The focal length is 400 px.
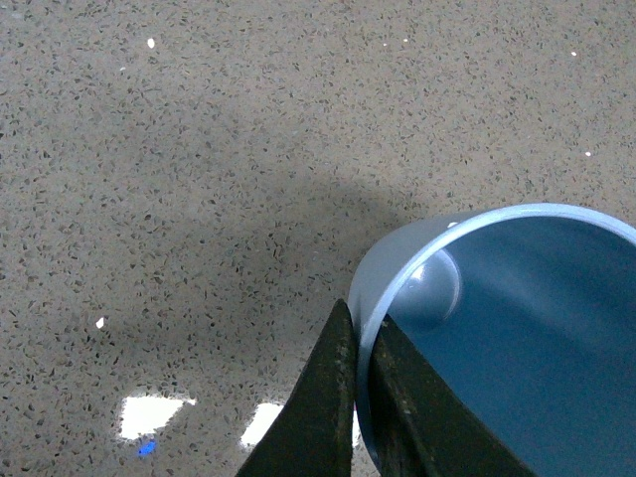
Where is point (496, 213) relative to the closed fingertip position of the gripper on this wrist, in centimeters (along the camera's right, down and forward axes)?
(2.5, -2.5, -2.3)

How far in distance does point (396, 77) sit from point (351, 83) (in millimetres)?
28

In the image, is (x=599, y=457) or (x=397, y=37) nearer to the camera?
(x=599, y=457)

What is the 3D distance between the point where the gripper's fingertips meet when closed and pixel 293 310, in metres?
0.091

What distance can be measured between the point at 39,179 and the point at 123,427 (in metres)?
0.113

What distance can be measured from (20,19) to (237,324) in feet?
0.563

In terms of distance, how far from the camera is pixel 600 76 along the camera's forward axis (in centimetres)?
26.6

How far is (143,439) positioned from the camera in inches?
6.51

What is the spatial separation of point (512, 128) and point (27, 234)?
26.1 centimetres

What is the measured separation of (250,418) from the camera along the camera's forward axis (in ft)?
0.582

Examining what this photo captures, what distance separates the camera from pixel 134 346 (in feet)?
0.558

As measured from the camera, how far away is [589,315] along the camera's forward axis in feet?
0.378

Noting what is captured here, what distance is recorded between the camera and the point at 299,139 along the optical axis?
20.4cm

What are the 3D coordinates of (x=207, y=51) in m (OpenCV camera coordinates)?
(-0.056, -0.098, 0.200)

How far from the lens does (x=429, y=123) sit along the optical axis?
8.83 inches

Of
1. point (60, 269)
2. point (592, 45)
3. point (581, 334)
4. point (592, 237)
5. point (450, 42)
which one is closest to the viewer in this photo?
point (592, 237)

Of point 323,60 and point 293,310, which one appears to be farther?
point 323,60

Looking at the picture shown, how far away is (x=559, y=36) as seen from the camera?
262mm

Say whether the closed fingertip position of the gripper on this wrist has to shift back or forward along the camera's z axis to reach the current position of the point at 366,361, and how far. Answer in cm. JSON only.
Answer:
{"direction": "back", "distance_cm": 2.2}

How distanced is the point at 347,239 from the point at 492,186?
96 mm

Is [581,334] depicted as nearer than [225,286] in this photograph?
Yes

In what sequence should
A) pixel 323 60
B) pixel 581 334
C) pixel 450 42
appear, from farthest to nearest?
1. pixel 450 42
2. pixel 323 60
3. pixel 581 334

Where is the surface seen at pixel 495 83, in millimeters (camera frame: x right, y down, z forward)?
(109, -99, 241)

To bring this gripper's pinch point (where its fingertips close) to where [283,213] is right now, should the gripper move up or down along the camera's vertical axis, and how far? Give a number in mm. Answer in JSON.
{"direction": "up", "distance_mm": 34}

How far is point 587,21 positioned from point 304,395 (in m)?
0.330

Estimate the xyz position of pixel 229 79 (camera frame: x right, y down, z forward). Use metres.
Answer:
(-0.045, -0.084, 0.200)

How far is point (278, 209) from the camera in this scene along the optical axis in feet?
0.641
